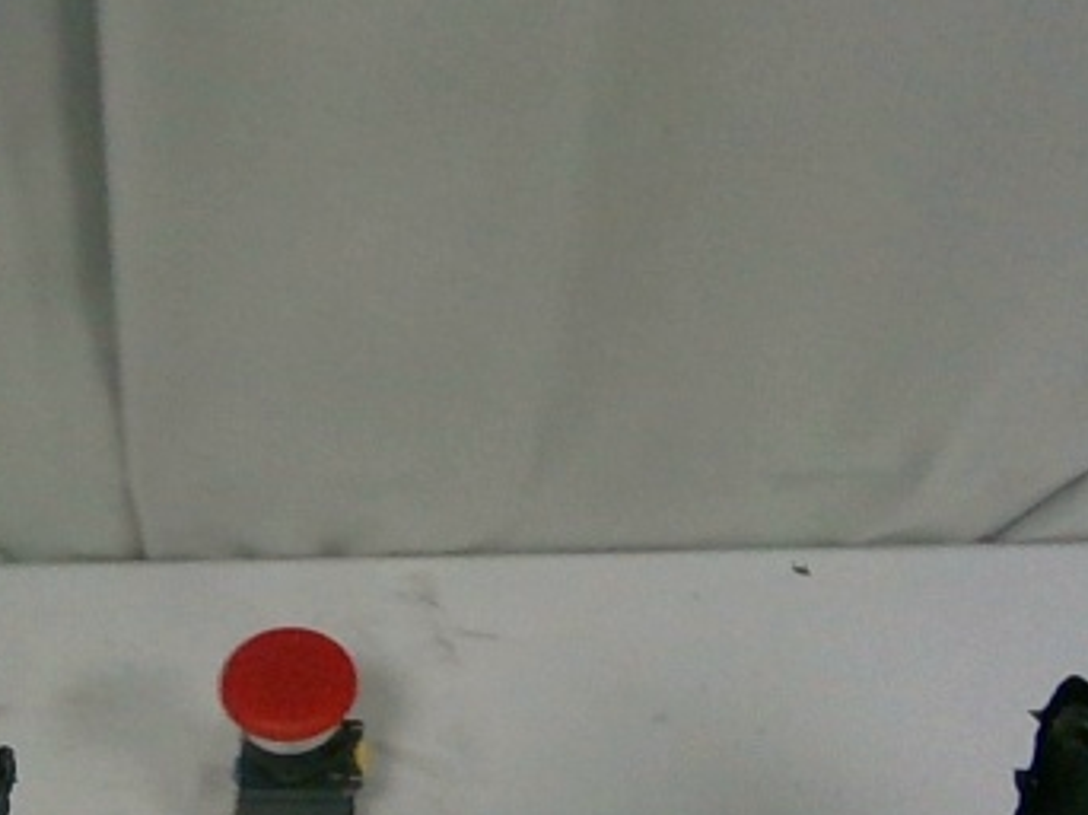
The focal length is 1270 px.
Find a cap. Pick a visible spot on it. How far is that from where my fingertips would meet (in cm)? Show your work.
Where the fingertips would meet: pixel (465, 752), depth ~ 10.0 cm
Cap: pixel (287, 682), depth ~ 34.7 cm
Ahead = object depth - fingertip depth = 34.7 - 10.0 = 24.7 cm
Right of the fingertips ~ -2.9 cm
Down from the fingertips ~ 3.6 cm
Distance = sqrt(ahead**2 + right**2 + down**2) = sqrt(24.7**2 + (-2.9)**2 + 3.6**2) = 25.1 cm
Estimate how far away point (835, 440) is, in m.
0.432
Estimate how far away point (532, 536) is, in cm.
47.4
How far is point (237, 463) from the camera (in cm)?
43.0
